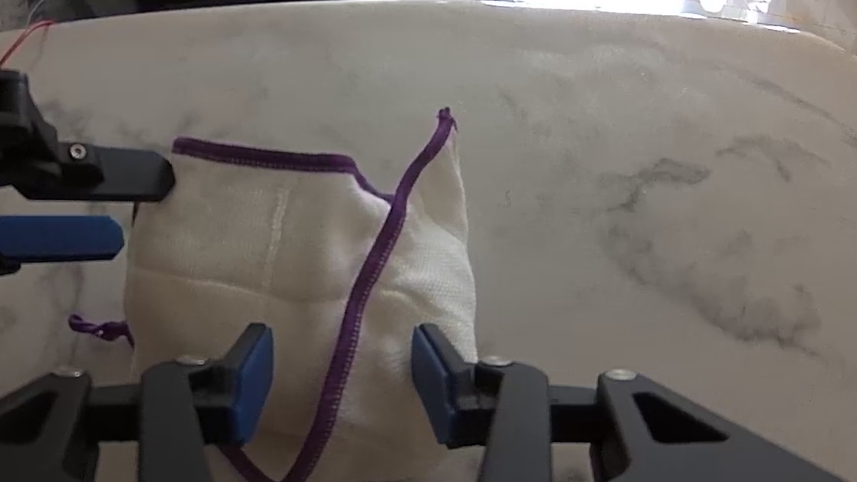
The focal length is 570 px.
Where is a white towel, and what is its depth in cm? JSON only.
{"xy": [285, 241], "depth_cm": 16.9}
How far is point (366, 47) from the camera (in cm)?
33.6
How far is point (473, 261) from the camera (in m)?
0.218
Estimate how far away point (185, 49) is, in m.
0.373
